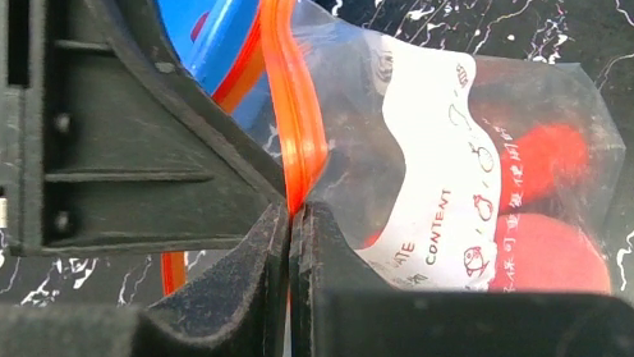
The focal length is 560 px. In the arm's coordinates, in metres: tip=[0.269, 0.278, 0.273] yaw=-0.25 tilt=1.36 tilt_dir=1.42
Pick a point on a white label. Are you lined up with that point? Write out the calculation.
White label: pixel (433, 248)
Where the gripper would land if lowered straight down: (464, 332)
Gap right in the image ≈ 0.026 m (measured in the arm's xy plane; from this camera angle, the point appears left of the landing spot)
Gap up in the image ≈ -0.001 m
Image right, in the arm's axes = (cos(yaw), sin(yaw)) = (cos(-0.25), sin(-0.25)) = (0.969, -0.247)
Image up, in the arm's axes = (-sin(yaw), cos(yaw)) = (0.247, 0.969)
Move = gap right × image right + gap up × image up = 0.026 × (0.969, -0.247) + (-0.001) × (0.247, 0.969) = (0.025, -0.007) m
Target = tip + move = (0.269, 0.278) + (0.025, -0.007) = (0.294, 0.271) m
Length of the move = √(0.025² + (-0.007)²) = 0.026 m
Lined up (within 0.02 m)? 0.026 ≥ 0.02, so no
